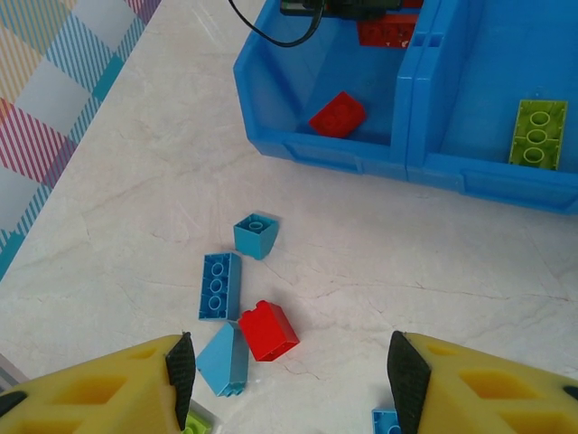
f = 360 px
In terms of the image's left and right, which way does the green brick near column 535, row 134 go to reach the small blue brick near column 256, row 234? Left.
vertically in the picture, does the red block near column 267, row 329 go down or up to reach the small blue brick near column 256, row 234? Up.
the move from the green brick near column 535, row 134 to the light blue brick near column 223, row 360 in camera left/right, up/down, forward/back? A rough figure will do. Left: 248 millimetres, down: 186 millimetres, forward: 24 millimetres.
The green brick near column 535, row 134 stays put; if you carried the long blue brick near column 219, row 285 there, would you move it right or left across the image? Right.
